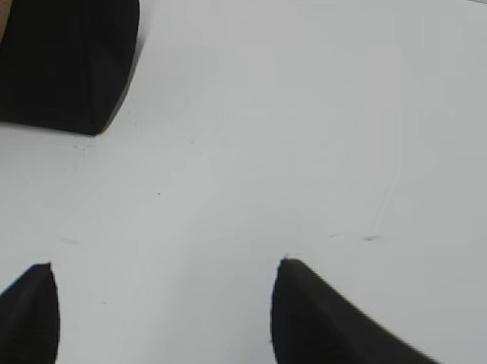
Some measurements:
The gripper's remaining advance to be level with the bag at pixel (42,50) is 11.7 inches.
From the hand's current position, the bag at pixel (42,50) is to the left.
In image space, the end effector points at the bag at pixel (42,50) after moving up.
